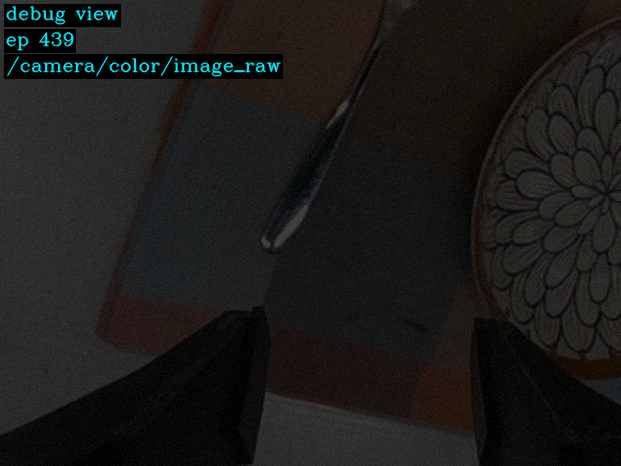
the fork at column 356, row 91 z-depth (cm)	35.0
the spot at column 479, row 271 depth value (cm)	36.5
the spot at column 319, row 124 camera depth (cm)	35.1
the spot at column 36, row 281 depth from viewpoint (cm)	34.6
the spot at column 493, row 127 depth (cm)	37.6
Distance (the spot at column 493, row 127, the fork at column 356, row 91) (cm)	7.7
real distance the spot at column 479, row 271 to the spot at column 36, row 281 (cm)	20.7
